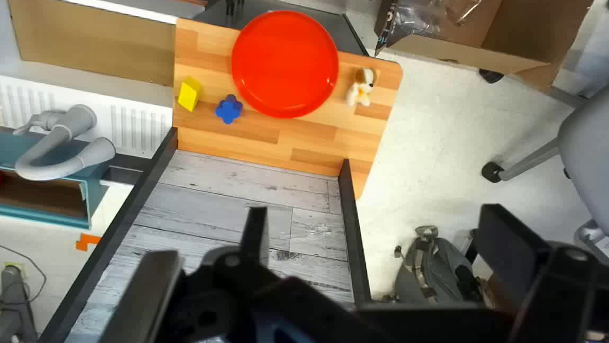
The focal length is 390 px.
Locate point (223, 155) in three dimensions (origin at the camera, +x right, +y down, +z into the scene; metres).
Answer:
(-0.159, -0.032, 0.767)

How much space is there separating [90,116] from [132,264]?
0.383m

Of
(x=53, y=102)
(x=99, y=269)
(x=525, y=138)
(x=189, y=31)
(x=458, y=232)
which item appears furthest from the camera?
(x=458, y=232)

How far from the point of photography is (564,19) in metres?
0.856

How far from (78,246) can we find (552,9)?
1.744 metres

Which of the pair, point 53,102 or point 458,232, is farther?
point 458,232

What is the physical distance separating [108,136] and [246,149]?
27.6cm

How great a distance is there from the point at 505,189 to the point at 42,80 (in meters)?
1.444

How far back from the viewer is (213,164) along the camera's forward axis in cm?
74.0

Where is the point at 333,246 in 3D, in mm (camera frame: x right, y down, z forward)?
(45, 117, 601)

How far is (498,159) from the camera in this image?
1.374m

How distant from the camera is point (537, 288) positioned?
0.096 metres

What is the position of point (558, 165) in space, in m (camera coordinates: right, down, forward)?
(0.916, -0.020, 1.388)

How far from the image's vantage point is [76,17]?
0.736 meters

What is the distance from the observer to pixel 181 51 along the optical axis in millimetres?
664

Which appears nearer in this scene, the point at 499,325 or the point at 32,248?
the point at 499,325

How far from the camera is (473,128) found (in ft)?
4.311

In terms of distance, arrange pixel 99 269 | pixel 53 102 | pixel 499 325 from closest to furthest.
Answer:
pixel 499 325 → pixel 99 269 → pixel 53 102

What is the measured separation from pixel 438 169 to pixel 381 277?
0.574 meters

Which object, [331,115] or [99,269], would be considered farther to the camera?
[331,115]

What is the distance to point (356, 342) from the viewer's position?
7.4 cm

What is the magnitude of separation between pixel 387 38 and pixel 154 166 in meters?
0.597

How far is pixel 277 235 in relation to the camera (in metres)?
0.602
